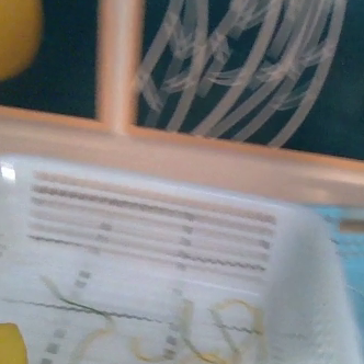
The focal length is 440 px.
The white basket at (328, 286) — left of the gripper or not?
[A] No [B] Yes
[A] No
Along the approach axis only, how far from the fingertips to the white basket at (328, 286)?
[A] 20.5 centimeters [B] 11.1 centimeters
[A] 20.5 centimeters
